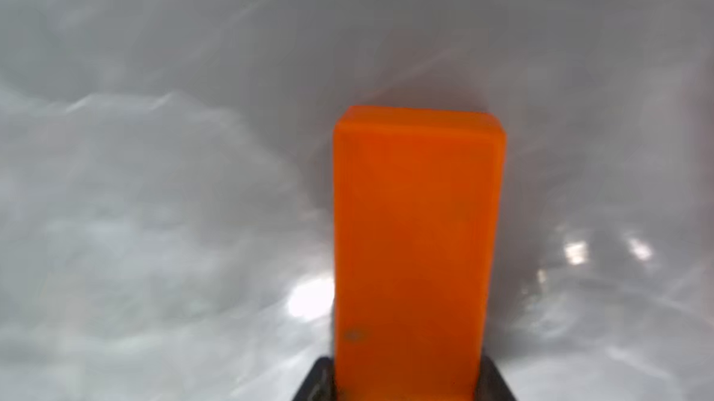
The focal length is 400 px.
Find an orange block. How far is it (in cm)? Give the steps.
Pixel: (416, 162)
Opposite edges: (335, 310), (484, 319)
Size in the image = √((484 - 335)² + (319 - 310)²) = 149 px
True size ≈ 2.9 cm
Distance = focal length × true size / size in the image = 400 × 2.9 / 149 = 7.8 cm
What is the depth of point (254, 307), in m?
0.099
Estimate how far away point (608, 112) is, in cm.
7.9
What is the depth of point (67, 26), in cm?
8.3
